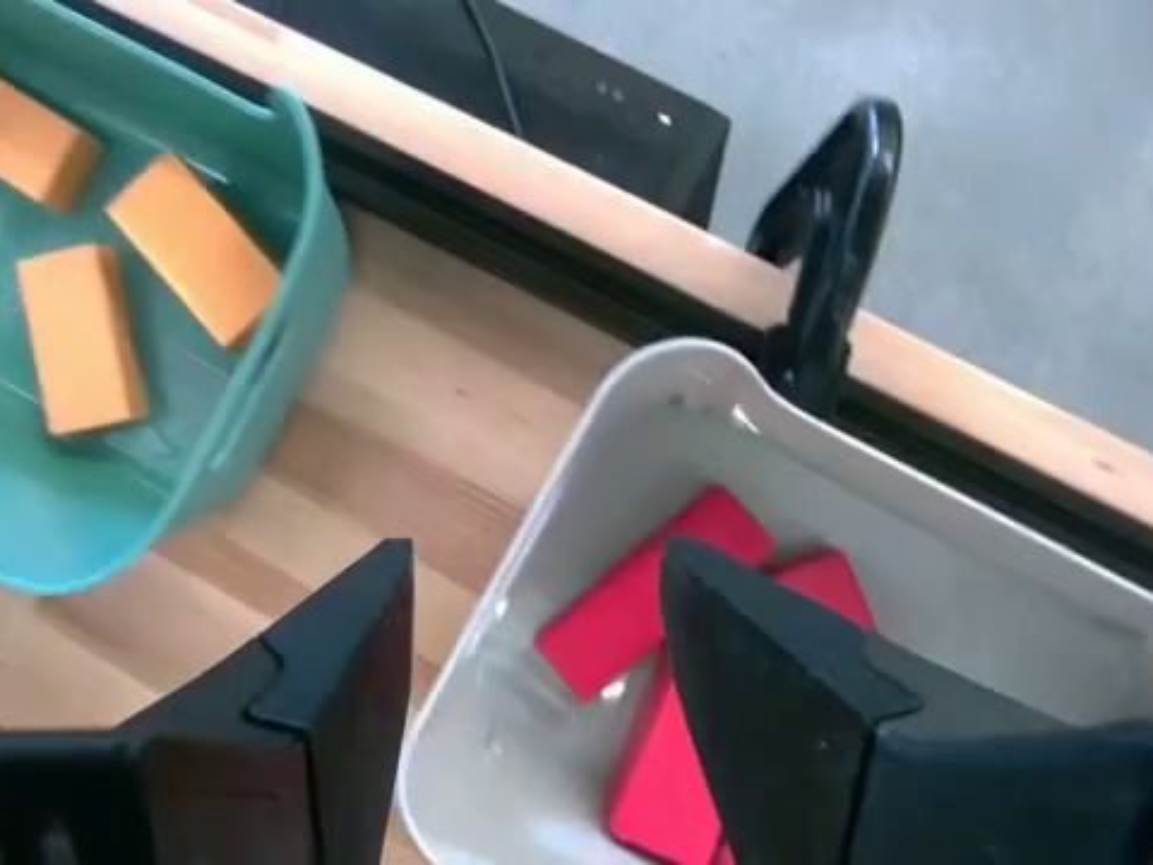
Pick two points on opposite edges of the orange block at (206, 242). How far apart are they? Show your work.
Physical size: about 2.9 cm
Edge pixels: (163, 280), (232, 220)
Apparent size = sqrt((232 - 163)^2 + (280 - 220)^2) = 91 px
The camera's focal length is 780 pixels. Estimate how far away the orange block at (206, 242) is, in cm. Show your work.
Distance = focal length * physical size / apparent size = 780 * 2.9 / 91 = 24.9 cm
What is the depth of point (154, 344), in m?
0.274
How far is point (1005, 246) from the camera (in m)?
1.030
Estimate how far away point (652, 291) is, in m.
0.239
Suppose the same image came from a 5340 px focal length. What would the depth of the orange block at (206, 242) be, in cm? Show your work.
Distance = focal length * physical size / apparent size = 5340 * 2.9 / 91 = 170.2 cm
